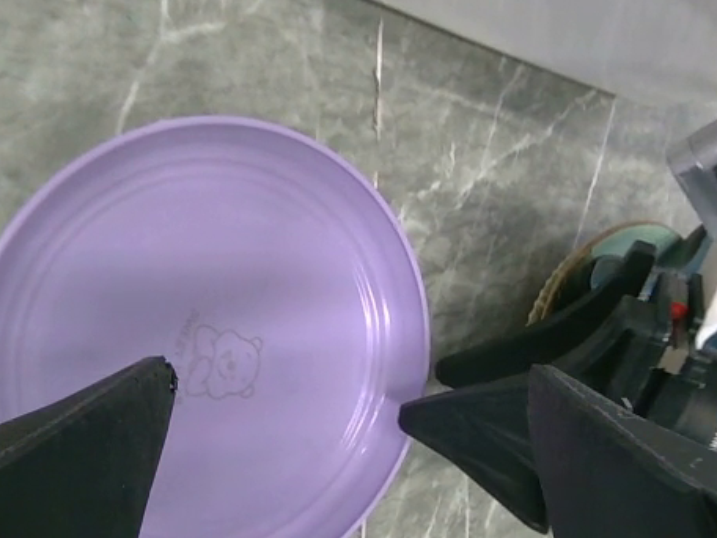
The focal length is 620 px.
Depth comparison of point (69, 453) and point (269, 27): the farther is point (269, 27).
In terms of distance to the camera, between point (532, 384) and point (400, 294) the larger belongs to point (400, 294).
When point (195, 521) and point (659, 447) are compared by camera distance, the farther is point (195, 521).
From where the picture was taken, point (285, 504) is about 11in away.
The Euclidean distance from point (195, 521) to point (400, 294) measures 6in.
